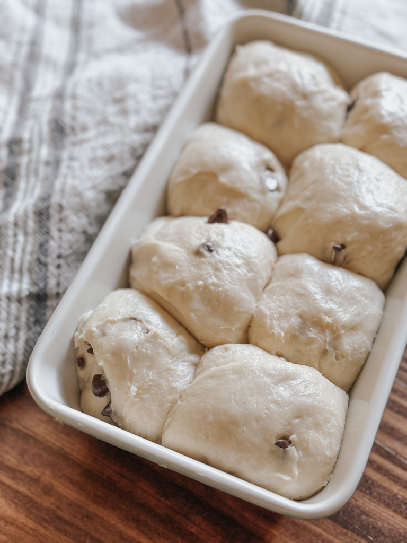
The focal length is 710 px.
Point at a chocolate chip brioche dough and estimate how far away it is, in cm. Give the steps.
Position in the image: (261, 420)
Opposite edges: (183, 395), (339, 446)
Span in the image = sqrt((339 - 183)**2 + (446 - 395)**2) = 164 px
Actual span ~ 8.0 cm
Depth = focal length * actual span / span in the image = 710 * 8.0 / 164 = 34.6 cm
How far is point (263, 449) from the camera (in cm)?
33.7
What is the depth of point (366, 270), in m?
0.40
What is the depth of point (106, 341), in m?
0.37
